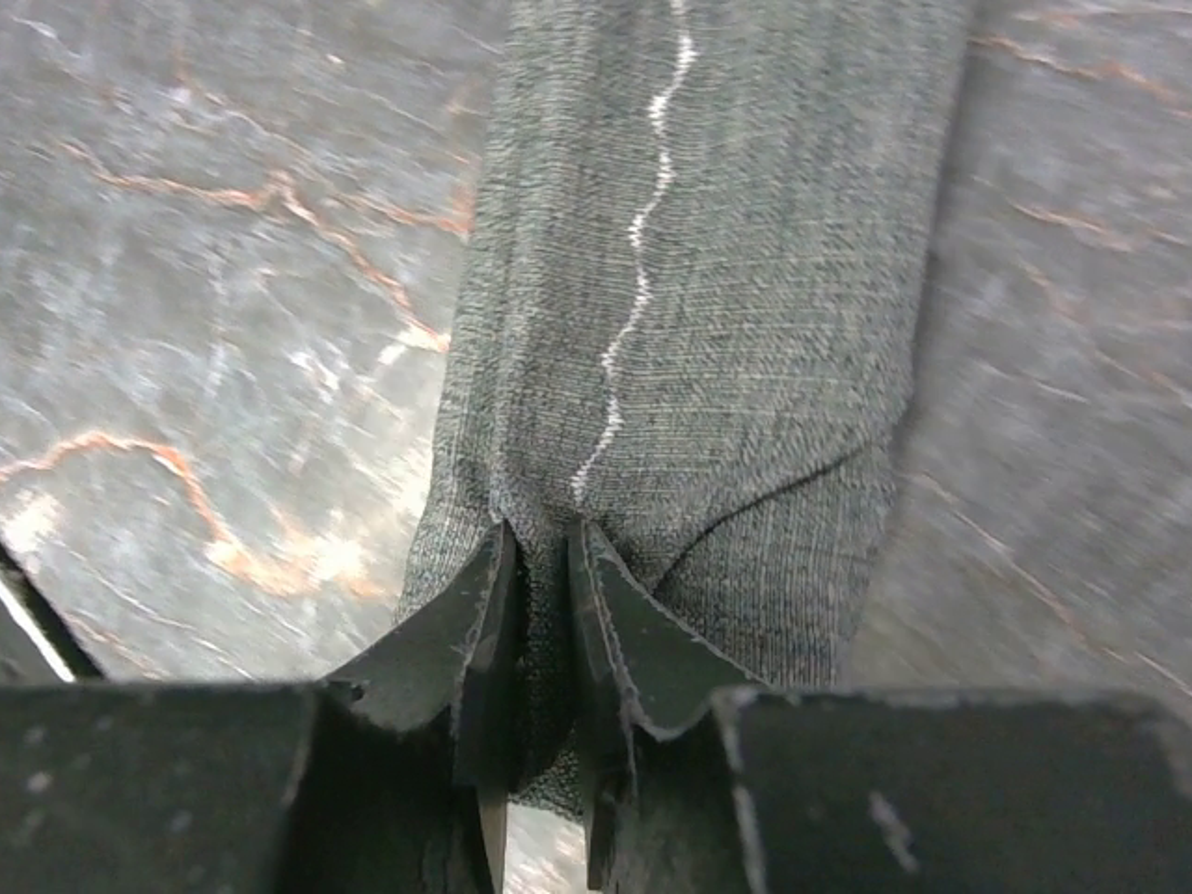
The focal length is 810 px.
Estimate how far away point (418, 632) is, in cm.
9.3
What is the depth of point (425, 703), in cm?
7.1
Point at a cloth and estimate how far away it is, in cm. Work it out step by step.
Pixel: (675, 392)
Endpoints: (451, 350), (891, 431)
Apparent span = √((891 − 451)² + (431 − 350)²) = 447 px
Physical span ≈ 8.1 cm
Distance = focal length × physical span ÷ apparent span = 810 × 8.1 ÷ 447 = 14.7 cm
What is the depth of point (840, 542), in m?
0.143
